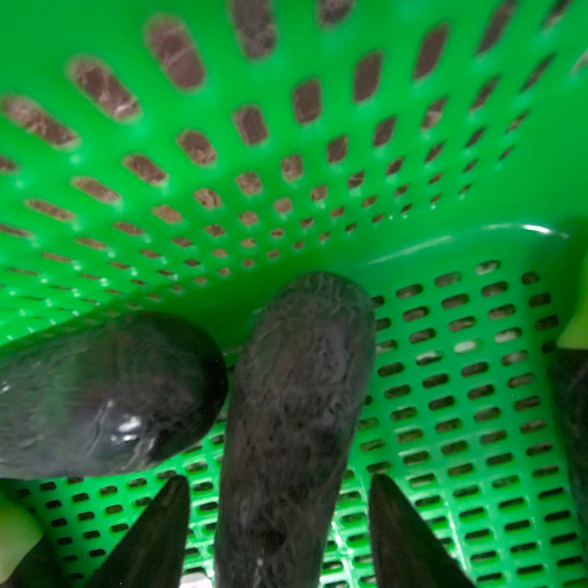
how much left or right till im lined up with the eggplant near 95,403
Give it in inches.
1.7 inches to the left
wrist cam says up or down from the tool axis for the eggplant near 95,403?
Up
